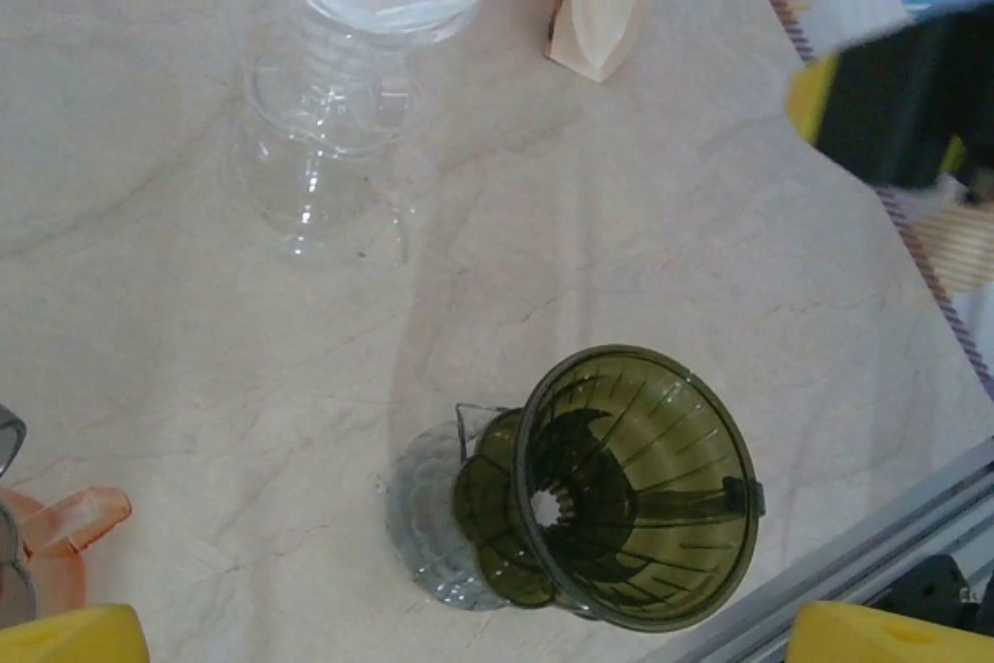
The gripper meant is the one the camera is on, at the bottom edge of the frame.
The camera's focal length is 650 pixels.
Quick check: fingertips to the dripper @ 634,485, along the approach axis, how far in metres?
0.176
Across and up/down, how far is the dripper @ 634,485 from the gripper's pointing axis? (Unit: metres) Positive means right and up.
0.079, -0.092
